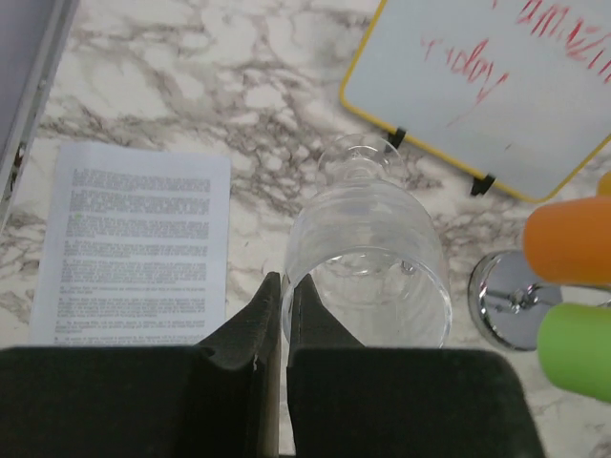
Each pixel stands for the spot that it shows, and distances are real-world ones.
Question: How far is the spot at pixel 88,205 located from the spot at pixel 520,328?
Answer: 23.1 inches

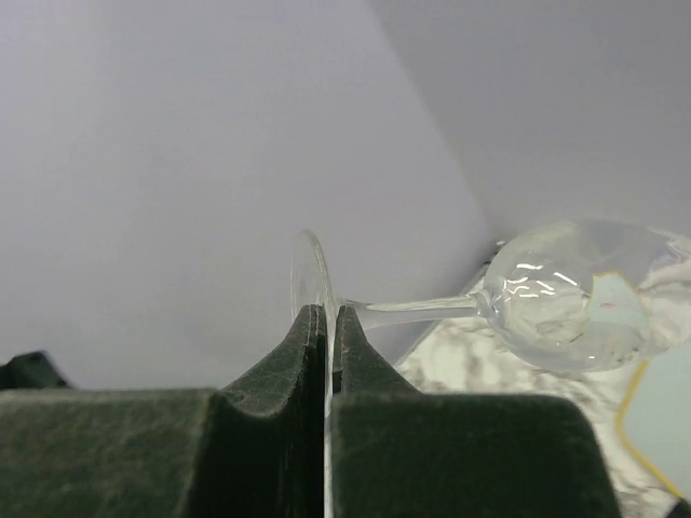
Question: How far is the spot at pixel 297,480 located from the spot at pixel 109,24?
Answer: 24.6 inches

